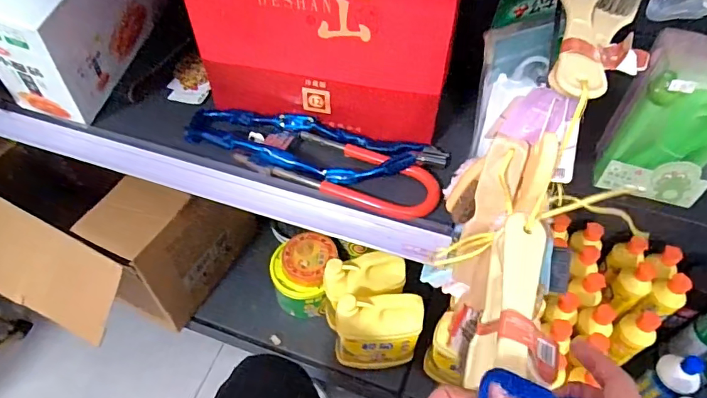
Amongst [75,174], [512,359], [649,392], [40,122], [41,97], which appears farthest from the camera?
[75,174]

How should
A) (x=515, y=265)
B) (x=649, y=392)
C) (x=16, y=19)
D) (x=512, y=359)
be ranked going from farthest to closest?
(x=649, y=392) > (x=16, y=19) > (x=515, y=265) > (x=512, y=359)

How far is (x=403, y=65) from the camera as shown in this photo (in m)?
0.53

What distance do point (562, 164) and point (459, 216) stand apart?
0.444 feet

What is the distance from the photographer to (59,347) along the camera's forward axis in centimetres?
101.8

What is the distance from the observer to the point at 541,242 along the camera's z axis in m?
0.34

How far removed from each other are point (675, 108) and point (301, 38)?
0.41 m

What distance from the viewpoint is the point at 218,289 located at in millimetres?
983

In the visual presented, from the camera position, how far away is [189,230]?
0.82 metres

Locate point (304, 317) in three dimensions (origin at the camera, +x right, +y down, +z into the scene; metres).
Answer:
(-0.099, 0.239, 0.926)

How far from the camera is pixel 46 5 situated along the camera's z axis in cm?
49.6

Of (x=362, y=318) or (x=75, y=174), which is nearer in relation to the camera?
(x=362, y=318)

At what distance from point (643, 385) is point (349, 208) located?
61.3cm

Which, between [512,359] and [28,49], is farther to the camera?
[28,49]

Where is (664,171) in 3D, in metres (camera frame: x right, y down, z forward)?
(0.354, -0.032, 0.524)

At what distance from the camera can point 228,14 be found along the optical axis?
535 millimetres

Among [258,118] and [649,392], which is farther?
[649,392]

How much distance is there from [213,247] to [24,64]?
0.47 meters

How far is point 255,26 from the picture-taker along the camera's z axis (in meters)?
0.54

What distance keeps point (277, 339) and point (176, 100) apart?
0.51 metres

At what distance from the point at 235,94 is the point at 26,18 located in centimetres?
23.6

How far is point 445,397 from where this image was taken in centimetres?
28.3

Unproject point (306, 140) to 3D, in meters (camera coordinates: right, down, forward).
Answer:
(-0.062, -0.077, 0.610)
